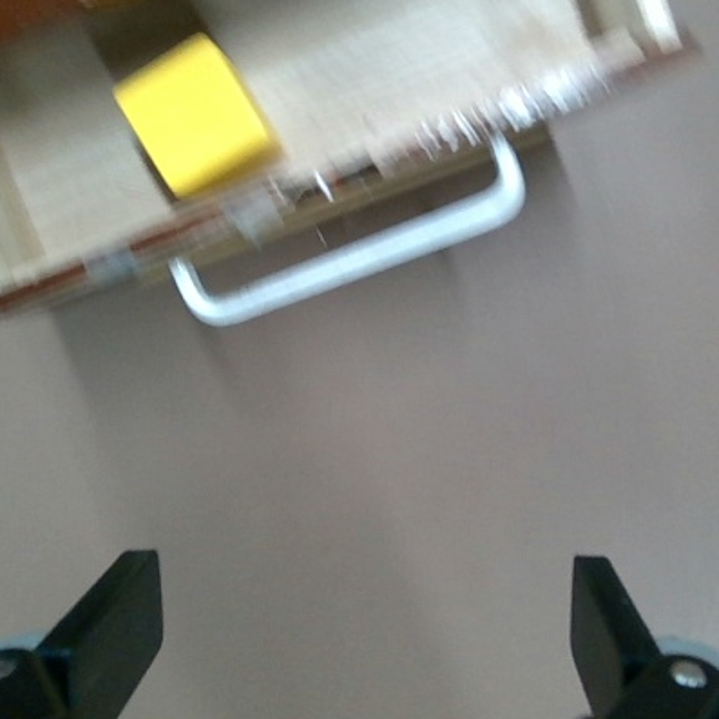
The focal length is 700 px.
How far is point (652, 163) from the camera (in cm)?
48.2
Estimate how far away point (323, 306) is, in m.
0.484
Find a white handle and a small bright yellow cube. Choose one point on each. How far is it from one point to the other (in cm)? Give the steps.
White handle: pixel (484, 210), depth: about 33.7 cm
Small bright yellow cube: pixel (203, 133), depth: about 30.5 cm
Difference across the image: about 12.9 cm
Depth difference = 33.7 - 30.5 = 3.2 cm
Total distance = sqrt(difference across the image^2 + depth difference^2) = sqrt(12.9^2 + 3.2^2) = 13.3 cm
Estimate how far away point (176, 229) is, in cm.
29.4
